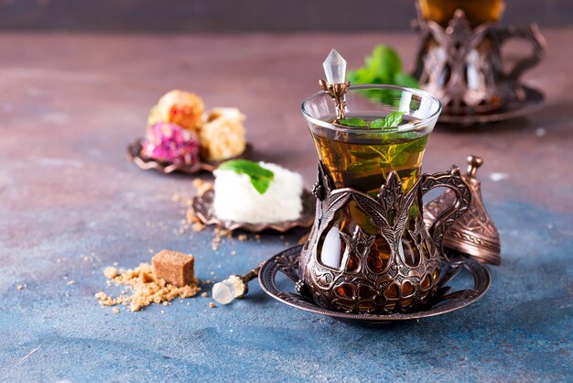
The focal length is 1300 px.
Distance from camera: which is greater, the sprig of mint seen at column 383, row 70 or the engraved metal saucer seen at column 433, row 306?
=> The sprig of mint
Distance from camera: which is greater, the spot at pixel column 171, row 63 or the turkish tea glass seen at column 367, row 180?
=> The spot at pixel column 171, row 63
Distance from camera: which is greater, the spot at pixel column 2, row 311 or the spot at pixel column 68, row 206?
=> The spot at pixel column 68, row 206
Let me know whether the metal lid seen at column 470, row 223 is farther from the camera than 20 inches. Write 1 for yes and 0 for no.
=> 1
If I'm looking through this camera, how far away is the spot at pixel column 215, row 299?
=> About 25.5 inches
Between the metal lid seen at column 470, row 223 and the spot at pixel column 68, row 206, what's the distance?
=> About 9.8 inches
